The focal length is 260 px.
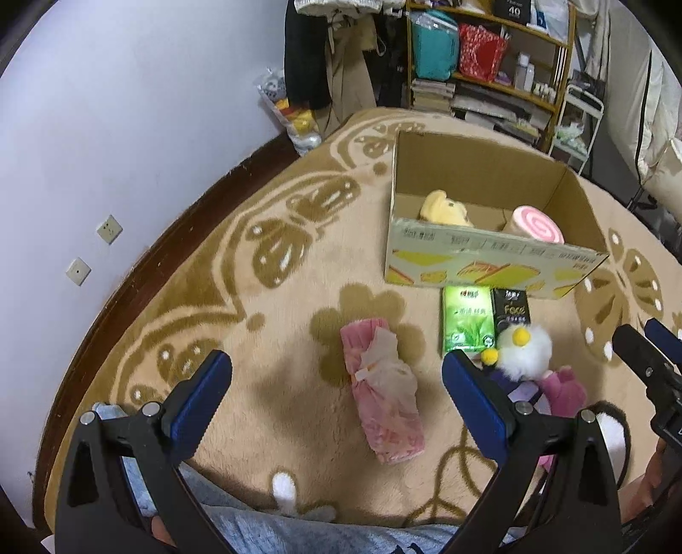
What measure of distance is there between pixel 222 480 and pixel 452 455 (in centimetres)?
22.8

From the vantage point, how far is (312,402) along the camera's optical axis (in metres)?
0.229

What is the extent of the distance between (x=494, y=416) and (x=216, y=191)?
4.130 feet

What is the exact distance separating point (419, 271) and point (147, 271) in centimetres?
110.8

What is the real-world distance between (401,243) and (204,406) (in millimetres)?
192

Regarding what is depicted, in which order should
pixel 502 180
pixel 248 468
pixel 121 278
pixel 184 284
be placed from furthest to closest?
pixel 121 278, pixel 184 284, pixel 502 180, pixel 248 468

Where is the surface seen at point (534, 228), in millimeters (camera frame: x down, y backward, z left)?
(-59, -241, -231)

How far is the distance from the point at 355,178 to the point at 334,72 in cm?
87.7

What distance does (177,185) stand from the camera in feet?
2.968

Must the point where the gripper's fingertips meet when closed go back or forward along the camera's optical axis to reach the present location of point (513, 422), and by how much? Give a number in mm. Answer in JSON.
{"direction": "back", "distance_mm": 73}

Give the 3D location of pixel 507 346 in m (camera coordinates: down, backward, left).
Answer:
(0.060, -0.190, -0.149)

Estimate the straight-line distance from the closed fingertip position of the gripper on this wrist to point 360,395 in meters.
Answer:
0.107

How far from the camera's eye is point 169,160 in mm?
815

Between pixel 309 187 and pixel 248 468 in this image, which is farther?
pixel 309 187

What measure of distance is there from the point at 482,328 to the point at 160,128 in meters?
1.124

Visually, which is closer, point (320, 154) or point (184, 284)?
point (184, 284)

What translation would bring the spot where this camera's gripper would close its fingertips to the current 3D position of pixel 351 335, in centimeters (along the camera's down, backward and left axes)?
(1.9, -11.4, -1.3)

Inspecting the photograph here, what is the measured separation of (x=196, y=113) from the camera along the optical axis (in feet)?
2.615

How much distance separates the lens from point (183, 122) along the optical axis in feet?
2.531

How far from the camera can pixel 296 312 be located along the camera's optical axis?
28.4 centimetres

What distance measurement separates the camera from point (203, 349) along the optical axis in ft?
0.916

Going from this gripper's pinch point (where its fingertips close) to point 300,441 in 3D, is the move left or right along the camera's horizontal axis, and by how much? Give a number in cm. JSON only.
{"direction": "left", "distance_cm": 3.4}

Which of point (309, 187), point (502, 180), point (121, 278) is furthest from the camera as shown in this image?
point (121, 278)

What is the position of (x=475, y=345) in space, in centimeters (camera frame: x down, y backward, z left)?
(6.3, -21.9, -13.1)

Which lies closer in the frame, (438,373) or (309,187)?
(438,373)

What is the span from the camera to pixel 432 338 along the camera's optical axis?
25.5cm

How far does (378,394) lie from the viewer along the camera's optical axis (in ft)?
0.675
